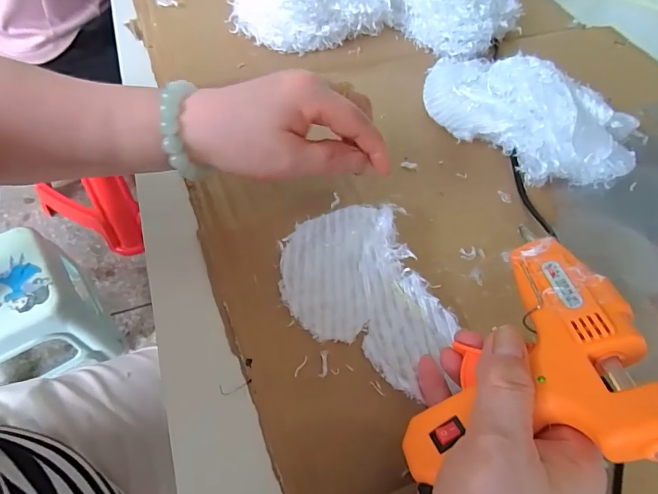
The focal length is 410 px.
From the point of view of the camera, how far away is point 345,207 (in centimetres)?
30.1

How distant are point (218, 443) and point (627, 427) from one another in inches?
16.32

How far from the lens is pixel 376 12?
417mm

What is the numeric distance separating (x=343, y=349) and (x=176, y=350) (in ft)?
1.00

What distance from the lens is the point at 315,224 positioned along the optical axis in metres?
0.29

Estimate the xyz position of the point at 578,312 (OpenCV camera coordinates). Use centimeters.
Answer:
(11.4, 3.0, 18.7)

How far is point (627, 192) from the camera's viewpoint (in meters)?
0.34

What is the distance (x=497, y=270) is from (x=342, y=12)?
0.982 ft

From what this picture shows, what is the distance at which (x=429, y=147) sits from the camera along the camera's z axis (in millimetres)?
359

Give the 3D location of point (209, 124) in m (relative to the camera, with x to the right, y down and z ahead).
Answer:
(-0.064, -0.066, 0.222)

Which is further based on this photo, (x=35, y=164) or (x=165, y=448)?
(x=165, y=448)

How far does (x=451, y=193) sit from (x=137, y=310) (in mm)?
985

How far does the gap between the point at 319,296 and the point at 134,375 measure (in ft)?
0.85

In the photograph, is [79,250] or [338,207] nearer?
[338,207]

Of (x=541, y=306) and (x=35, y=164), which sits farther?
(x=35, y=164)

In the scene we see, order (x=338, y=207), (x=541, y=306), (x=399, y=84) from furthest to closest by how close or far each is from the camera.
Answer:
(x=399, y=84) > (x=338, y=207) > (x=541, y=306)

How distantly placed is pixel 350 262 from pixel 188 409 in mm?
312

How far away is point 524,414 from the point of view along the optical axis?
160 mm

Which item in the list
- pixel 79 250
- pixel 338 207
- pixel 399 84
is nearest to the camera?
pixel 338 207

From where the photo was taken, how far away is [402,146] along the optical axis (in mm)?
354

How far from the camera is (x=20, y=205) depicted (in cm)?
123.5

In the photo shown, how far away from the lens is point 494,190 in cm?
33.6

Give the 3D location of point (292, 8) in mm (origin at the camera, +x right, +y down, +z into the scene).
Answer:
(-35, -229, 397)
